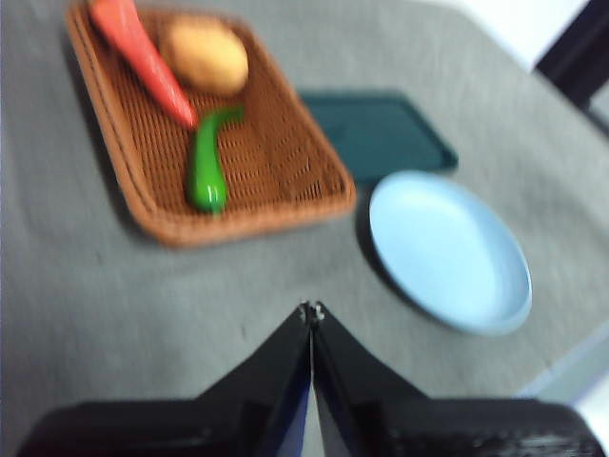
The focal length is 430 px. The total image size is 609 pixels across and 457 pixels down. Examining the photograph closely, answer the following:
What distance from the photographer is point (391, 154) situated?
0.557 m

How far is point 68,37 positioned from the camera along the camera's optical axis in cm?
46.0

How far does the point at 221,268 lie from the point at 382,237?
17.7 cm

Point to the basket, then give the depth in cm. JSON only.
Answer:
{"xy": [144, 204], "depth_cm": 30.0}

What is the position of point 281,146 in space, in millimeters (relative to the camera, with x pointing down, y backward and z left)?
(-85, -440, 31)

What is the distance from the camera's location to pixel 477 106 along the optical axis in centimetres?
75.2

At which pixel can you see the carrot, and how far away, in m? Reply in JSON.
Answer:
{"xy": [144, 57], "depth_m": 0.401}

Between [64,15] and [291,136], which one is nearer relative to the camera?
[291,136]

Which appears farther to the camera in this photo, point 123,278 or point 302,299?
point 302,299

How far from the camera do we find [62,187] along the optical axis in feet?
1.157

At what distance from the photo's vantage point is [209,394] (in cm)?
8.0

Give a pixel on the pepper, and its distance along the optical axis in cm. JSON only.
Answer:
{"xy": [206, 162], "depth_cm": 37.5}

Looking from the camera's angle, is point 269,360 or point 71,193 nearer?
point 269,360

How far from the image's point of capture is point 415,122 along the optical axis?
2.064ft

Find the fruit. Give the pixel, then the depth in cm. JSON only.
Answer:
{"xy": [205, 56], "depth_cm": 43.5}

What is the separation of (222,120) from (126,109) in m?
0.092

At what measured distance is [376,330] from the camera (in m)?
0.388

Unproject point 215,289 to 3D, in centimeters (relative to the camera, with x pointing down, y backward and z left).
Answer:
(5.0, -35.2, 7.8)

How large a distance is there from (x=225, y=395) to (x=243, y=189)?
0.341 metres

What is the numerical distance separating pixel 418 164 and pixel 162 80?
1.073 ft

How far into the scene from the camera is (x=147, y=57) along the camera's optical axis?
15.85 inches
